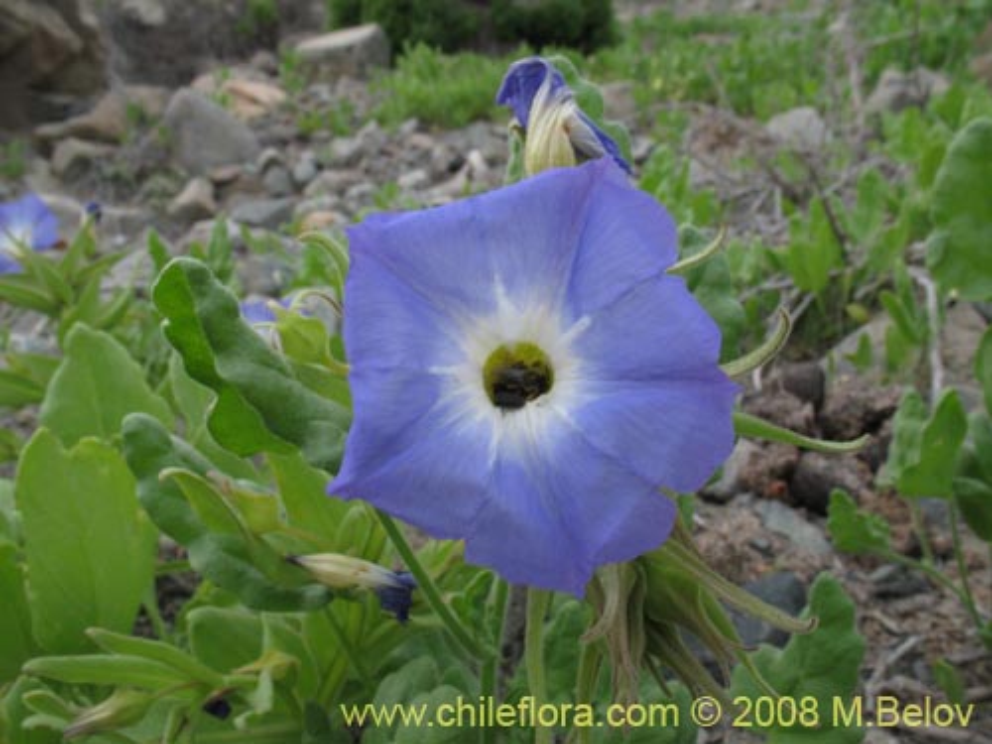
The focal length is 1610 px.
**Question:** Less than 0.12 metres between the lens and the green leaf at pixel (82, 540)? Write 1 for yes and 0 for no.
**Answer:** 0

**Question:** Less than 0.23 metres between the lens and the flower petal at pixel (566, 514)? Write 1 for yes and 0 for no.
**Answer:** 1

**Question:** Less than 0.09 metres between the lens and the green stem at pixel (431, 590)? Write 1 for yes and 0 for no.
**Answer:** 0

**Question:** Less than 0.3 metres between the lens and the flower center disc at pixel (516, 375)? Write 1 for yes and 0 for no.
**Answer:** 1

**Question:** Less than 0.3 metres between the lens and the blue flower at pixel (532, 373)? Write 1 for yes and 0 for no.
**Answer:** 1

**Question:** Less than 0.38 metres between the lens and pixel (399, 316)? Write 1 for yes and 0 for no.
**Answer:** 1

